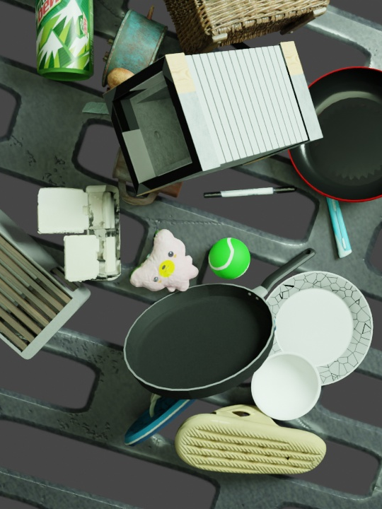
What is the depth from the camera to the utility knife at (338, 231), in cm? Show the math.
Opposite edges: (333, 199), (345, 256)
Real span parallel to the image plane ≈ 9.6 cm
Span in pixels = √((345 − 333)² + (256 − 199)²) = 58 px
Focal length ≈ 650 px
Distance from the camera = focal length × real span / span in pixels = 650 × 9.6 / 58 = 107.6 cm
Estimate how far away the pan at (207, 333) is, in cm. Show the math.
Opposite edges: (128, 369), (313, 250)
Real span parallel to the image plane ≈ 33.5 cm
Span in pixels = √((313 − 128)² + (369 − 250)²) = 220 px
Distance from the camera = focal length × real span / span in pixels = 650 × 33.5 / 220 = 99.0 cm
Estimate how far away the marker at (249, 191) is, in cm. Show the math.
Opposite edges: (202, 195), (296, 189)
Real span parallel to the image plane ≈ 15.1 cm
Span in pixels = √((296 − 202)² + (195 − 189)²) = 94 px
Distance from the camera = focal length × real span / span in pixels = 650 × 15.1 / 94 = 104.4 cm
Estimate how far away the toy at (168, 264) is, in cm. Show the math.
Opposite edges: (169, 230), (135, 287)
Real span parallel to the image plane ≈ 10.4 cm
Span in pixels = √((169 − 135)² + (287 − 230)²) = 66 px
Distance from the camera = focal length × real span / span in pixels = 650 × 10.4 / 66 = 102.4 cm
